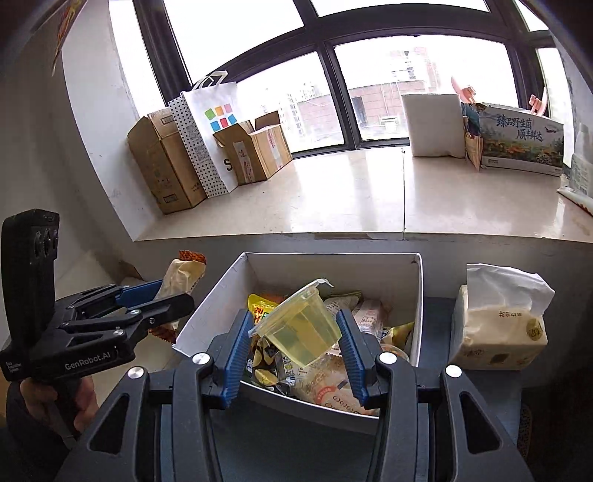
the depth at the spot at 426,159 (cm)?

About 48.8 centimetres

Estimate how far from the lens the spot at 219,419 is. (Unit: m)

About 0.271 metres

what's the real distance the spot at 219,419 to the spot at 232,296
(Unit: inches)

About 8.2 inches

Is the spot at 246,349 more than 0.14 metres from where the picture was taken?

No

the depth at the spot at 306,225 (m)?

About 0.386 metres

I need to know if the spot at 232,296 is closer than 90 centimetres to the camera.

Yes

